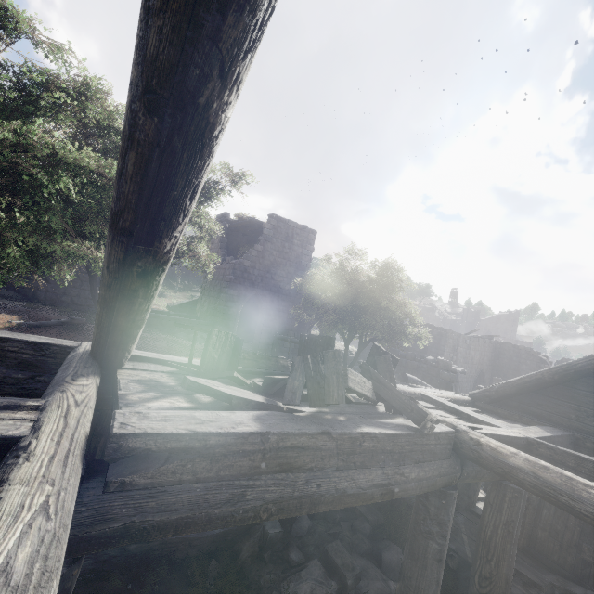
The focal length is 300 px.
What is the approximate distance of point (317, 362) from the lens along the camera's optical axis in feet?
10.9

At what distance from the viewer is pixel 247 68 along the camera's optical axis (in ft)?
4.14

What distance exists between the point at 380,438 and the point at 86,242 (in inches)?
209

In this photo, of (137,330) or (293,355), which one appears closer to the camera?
(137,330)

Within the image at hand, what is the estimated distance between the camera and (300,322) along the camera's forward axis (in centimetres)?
2405

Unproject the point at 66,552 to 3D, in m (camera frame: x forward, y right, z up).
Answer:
(1.91, -1.48, -1.64)

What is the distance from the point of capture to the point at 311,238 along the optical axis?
2259 cm

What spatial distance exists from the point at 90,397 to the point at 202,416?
999 millimetres

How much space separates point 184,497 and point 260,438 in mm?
705

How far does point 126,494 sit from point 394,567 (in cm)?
607

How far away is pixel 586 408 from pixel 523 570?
12.0 feet

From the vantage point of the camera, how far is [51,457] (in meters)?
1.62

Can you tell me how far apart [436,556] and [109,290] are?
539 cm

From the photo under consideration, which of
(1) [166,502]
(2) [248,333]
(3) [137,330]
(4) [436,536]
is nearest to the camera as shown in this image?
(1) [166,502]

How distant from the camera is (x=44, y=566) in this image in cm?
110

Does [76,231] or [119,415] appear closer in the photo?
[119,415]

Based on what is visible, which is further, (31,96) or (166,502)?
(31,96)

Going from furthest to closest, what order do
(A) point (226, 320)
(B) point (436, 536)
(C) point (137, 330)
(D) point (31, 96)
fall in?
(A) point (226, 320) → (D) point (31, 96) → (B) point (436, 536) → (C) point (137, 330)

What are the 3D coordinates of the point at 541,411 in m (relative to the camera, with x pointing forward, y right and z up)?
(7.29, 6.00, -2.81)

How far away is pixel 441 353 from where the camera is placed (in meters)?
23.2

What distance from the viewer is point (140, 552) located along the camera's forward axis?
15.4 ft

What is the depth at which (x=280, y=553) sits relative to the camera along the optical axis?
5.37 metres

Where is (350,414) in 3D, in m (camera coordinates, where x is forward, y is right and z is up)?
(4.24, 0.76, -1.68)
